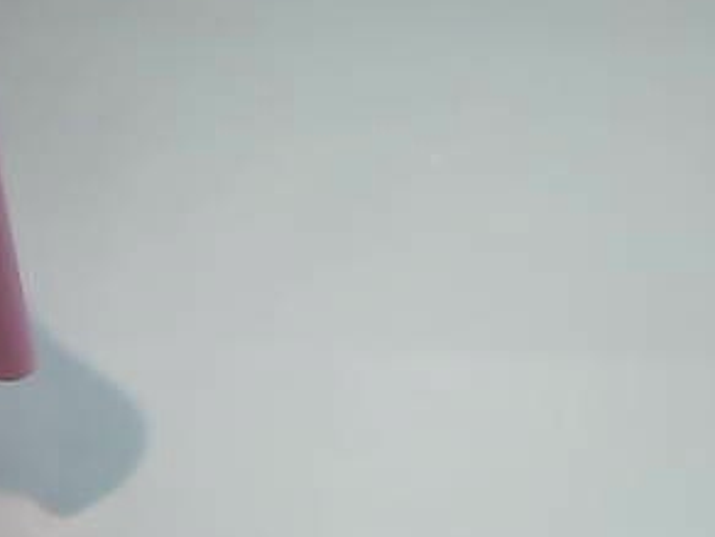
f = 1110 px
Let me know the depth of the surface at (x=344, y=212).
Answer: ~41.7 centimeters
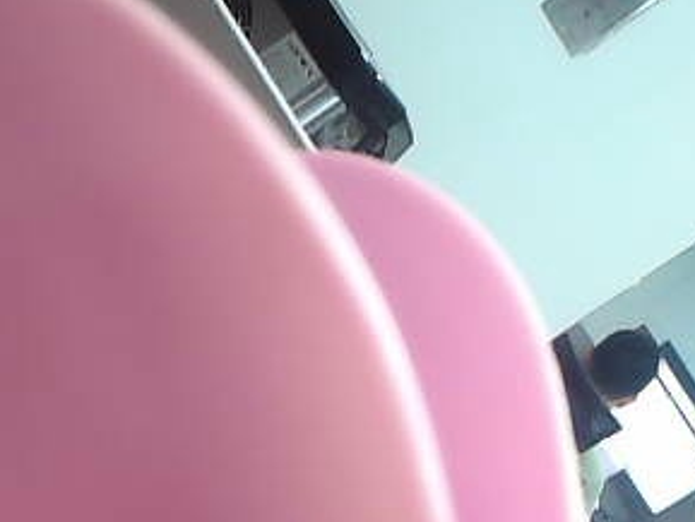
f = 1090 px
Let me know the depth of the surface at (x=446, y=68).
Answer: ~169.7 centimeters
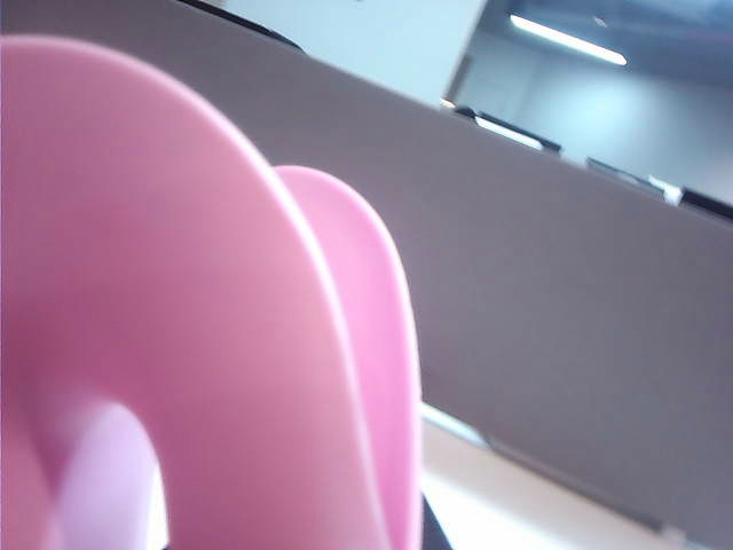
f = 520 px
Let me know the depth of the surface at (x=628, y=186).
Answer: ~48.1 centimeters
